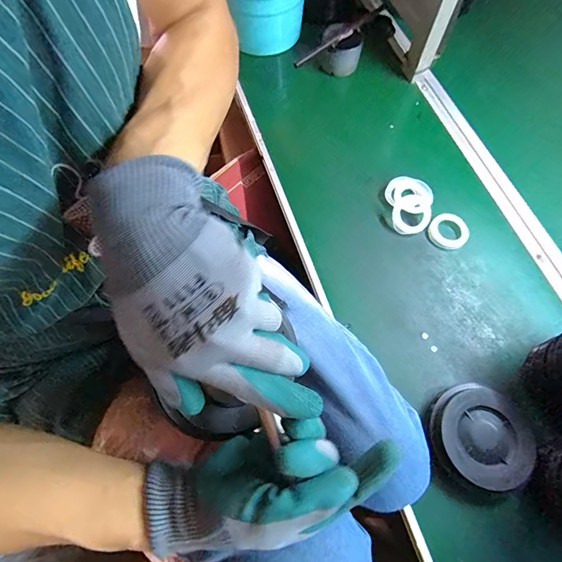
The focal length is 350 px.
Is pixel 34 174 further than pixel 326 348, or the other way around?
pixel 326 348

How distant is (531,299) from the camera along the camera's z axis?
20.33 inches

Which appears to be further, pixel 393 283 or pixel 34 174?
pixel 393 283

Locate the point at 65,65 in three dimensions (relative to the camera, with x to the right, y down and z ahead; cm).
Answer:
(-10.9, -10.9, 17.9)

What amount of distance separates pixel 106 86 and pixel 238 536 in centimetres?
29.6

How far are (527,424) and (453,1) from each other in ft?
2.03

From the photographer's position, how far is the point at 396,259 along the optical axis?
54.6cm

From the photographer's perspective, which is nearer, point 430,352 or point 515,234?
point 430,352

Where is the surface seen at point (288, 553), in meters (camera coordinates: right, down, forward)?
(0.005, 0.209, 0.271)

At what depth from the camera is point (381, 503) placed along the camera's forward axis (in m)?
0.34

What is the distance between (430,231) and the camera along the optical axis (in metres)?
0.55

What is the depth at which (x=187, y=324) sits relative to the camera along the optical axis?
194 millimetres

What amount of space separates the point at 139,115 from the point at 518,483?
52.2 centimetres

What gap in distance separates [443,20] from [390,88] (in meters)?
0.14

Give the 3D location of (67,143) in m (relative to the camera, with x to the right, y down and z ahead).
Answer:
(-0.129, -0.083, 0.214)

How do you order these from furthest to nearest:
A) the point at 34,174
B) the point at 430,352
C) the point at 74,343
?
the point at 430,352
the point at 74,343
the point at 34,174

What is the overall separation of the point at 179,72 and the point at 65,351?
291mm

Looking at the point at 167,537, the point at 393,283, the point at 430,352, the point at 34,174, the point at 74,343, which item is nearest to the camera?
the point at 34,174

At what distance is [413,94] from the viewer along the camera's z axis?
0.68 meters

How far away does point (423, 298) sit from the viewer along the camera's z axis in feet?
1.70

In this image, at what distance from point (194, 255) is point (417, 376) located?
1.292 feet

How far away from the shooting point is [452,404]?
17.24 inches

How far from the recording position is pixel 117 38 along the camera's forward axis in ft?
0.64
